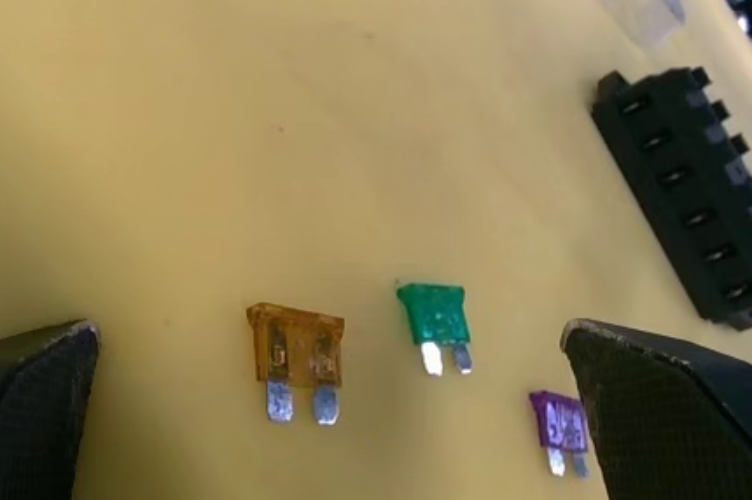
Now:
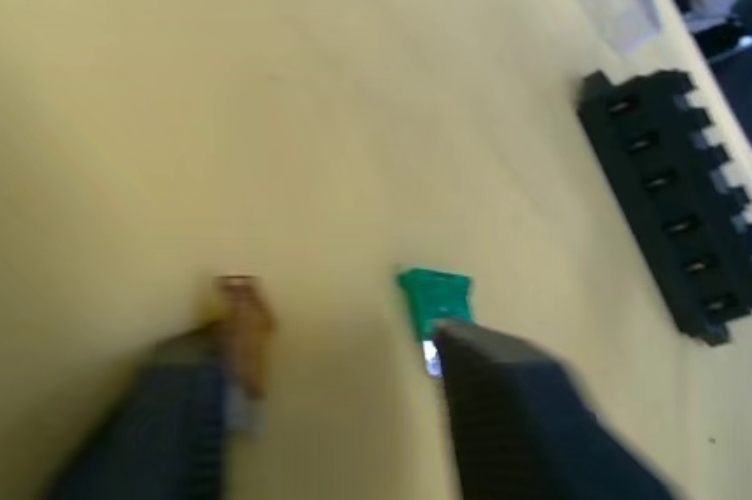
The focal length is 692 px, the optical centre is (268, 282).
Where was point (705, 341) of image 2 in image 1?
[731, 326]
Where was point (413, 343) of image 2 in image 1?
[412, 347]
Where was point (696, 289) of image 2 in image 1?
[716, 277]
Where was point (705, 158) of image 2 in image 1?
[718, 152]
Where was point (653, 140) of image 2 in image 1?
[666, 137]
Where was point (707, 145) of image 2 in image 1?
[721, 139]
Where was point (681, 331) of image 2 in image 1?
[703, 318]
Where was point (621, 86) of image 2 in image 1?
[635, 86]
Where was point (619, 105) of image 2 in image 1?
[633, 105]
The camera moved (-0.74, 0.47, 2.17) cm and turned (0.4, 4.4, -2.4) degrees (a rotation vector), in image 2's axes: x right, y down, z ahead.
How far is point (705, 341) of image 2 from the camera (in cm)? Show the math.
In image 1: (731, 326)
Lens distortion: too large to triangulate
Estimated depth ≈ 26.6 cm
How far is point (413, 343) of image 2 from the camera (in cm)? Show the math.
In image 1: (412, 347)
Lens distortion: small
Corrected for the turn = (412, 347) rotated by (-0.4, -4.4, 2.4) degrees = (355, 356)
Parallax in x = 355 - 413 = -58 px
Pixels from centre = 355 - 268 = 87 px
Depth = (focal length · move right - pixels from centre · move ahead) / parallax = (692 · (-0.74) - 87 · 2.17) / (-58) = (-512.08 - 188.79) / (-58) = -700.87 / (-58) = 12.1 cm
